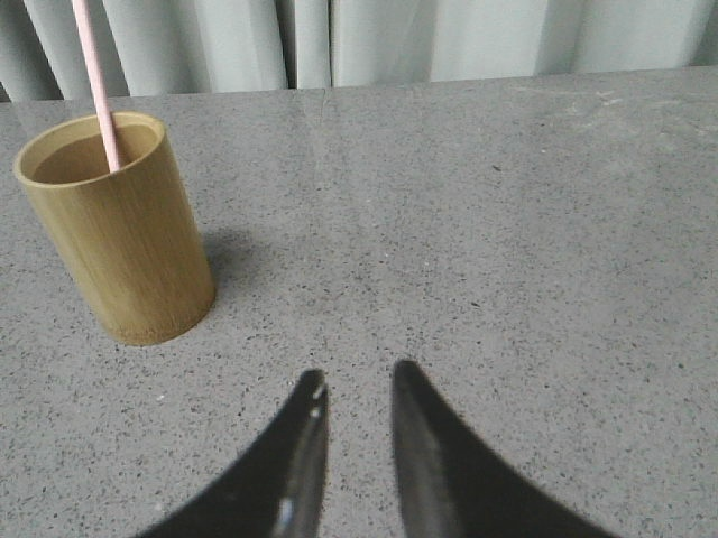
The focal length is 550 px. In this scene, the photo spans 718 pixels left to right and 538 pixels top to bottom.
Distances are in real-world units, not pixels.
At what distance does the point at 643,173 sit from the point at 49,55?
64.1 cm

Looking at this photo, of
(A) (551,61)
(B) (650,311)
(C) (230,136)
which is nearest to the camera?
(B) (650,311)

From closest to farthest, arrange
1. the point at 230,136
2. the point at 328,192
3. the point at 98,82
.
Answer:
the point at 98,82 → the point at 328,192 → the point at 230,136

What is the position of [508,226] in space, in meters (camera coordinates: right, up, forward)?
(0.122, 0.023, 0.439)

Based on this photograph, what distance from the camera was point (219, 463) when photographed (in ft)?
0.992

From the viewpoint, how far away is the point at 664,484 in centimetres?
28.0

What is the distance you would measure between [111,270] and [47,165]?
0.242 ft

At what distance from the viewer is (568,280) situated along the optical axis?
0.390 metres

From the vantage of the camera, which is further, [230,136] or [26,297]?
[230,136]

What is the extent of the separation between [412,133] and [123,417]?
372mm

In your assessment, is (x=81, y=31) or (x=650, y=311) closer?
(x=81, y=31)

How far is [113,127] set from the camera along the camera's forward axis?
0.342 meters

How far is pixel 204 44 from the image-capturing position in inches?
25.43

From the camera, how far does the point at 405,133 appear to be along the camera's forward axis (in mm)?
559

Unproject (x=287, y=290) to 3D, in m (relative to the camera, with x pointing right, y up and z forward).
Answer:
(-0.049, -0.025, 0.398)

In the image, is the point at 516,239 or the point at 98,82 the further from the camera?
the point at 516,239

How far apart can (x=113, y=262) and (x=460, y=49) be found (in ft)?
1.603

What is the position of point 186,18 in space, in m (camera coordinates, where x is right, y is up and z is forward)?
(-0.192, 0.272, 0.636)

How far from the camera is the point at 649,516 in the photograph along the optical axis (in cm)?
26.9

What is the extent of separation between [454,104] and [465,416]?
383 mm

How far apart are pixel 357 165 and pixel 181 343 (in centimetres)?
24.0

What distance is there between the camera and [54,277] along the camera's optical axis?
42.4 cm

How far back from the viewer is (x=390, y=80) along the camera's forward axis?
661 millimetres
